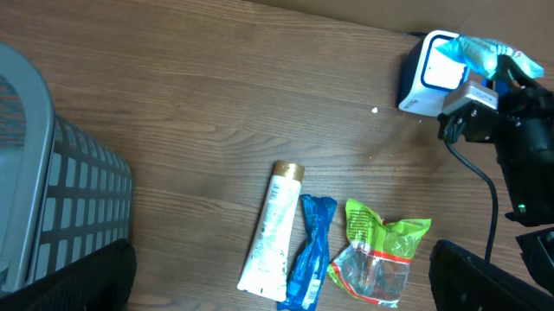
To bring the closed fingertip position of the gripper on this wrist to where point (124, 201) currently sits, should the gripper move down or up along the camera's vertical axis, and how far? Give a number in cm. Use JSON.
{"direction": "down", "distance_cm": 3.0}

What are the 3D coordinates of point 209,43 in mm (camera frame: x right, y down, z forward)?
(-127, -207, 513)

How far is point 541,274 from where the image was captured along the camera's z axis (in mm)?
286

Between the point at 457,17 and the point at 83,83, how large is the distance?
0.667 metres

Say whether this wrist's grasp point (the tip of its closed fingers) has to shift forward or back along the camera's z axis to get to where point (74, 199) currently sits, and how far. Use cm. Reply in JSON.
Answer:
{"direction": "forward", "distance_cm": 16.4}

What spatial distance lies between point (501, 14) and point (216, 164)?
54.9 centimetres

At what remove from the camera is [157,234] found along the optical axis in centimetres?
45.0

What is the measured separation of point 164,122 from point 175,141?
0.039 metres

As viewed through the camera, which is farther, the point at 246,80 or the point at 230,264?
the point at 246,80

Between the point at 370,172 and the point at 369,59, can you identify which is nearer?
the point at 370,172

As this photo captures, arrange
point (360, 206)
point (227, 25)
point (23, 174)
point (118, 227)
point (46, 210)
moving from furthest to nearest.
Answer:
point (227, 25) > point (360, 206) > point (118, 227) > point (46, 210) > point (23, 174)

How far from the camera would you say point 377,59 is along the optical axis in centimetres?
53.6

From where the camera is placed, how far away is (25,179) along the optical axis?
18.8 cm

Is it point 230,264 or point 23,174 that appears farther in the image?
point 230,264

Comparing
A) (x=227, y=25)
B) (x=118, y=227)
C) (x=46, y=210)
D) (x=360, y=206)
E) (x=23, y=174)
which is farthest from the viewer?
(x=227, y=25)

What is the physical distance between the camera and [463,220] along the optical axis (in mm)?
496

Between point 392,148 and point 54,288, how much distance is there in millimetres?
516

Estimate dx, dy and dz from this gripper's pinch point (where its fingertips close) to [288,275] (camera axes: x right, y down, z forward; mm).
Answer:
(18, 157, 355)

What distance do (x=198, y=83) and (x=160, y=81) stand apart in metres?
0.066

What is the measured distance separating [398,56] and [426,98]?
0.120 meters

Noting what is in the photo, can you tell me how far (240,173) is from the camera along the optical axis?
47.7 centimetres

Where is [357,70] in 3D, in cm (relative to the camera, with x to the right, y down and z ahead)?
(15.0, -16.2, 52.8)

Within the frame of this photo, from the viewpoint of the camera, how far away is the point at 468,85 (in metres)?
0.316

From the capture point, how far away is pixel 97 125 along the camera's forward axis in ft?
1.545

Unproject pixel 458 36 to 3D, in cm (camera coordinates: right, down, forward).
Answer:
(26.8, -17.9, 41.4)

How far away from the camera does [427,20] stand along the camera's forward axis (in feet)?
1.680

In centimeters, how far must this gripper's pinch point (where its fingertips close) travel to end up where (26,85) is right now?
22.3
